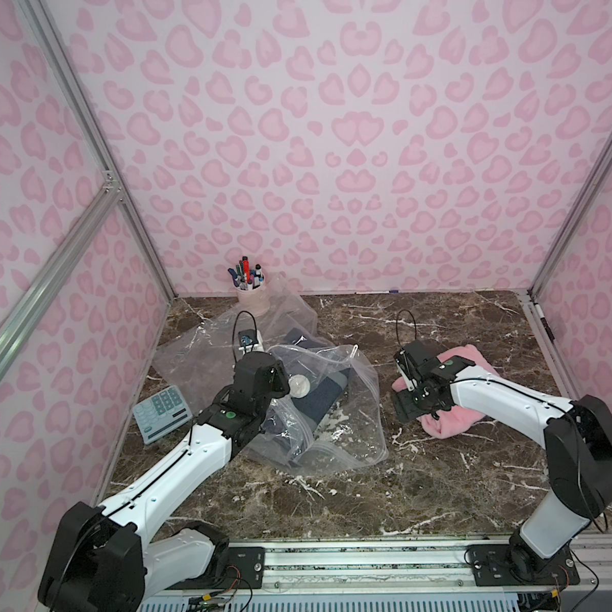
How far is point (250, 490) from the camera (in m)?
0.852
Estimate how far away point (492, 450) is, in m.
0.908
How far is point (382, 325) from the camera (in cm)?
115.8
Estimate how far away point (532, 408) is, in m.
0.519
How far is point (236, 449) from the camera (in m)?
0.596
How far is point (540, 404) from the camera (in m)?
0.520
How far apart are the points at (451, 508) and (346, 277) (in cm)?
72.1
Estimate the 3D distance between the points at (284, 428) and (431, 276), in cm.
70.9
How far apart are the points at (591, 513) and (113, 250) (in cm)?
110.8
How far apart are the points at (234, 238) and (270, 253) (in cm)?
11.1
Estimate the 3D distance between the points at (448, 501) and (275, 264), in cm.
80.0
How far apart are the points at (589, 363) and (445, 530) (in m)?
0.612
